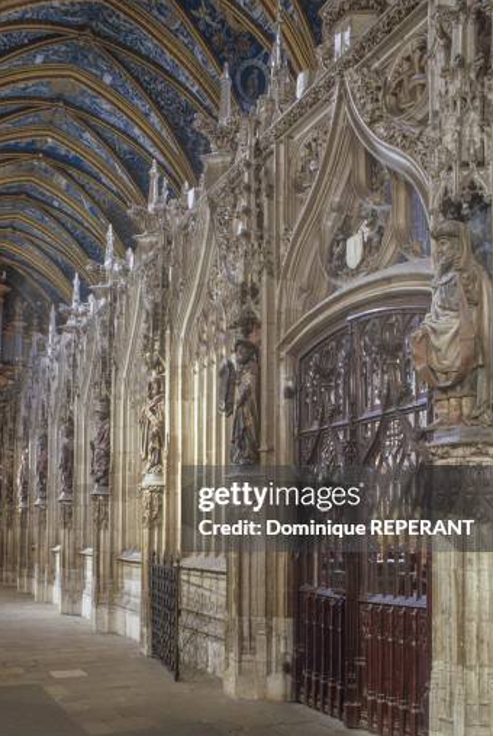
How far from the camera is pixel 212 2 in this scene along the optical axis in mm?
16937

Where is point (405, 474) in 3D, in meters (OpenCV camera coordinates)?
(1.31, 0.88, 7.91)

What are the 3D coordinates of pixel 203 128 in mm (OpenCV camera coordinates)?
(-518, -2904, 11573)

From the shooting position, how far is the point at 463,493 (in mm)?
6207

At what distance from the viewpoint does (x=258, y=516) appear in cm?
982

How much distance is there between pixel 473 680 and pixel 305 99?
19.0 feet

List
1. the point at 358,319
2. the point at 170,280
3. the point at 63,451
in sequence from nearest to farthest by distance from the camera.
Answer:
1. the point at 358,319
2. the point at 170,280
3. the point at 63,451

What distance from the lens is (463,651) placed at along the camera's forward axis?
20.1ft

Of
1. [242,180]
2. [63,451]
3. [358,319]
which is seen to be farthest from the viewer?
[63,451]

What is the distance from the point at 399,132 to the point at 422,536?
3.28 meters

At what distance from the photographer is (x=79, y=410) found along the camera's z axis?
19591mm

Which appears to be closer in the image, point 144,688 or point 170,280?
point 144,688

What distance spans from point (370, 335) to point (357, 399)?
1.94 feet

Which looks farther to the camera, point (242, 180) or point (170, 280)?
point (170, 280)

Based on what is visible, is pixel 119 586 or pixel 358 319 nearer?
pixel 358 319

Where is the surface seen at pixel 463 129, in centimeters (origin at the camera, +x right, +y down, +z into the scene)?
(148, -163, 654)

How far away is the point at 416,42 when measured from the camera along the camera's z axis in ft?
25.4

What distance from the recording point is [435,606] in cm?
642

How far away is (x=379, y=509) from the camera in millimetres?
8258

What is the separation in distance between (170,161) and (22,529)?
1164 centimetres

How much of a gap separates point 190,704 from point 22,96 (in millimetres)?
16480

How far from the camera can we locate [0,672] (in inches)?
428

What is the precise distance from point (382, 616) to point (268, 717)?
1429 millimetres
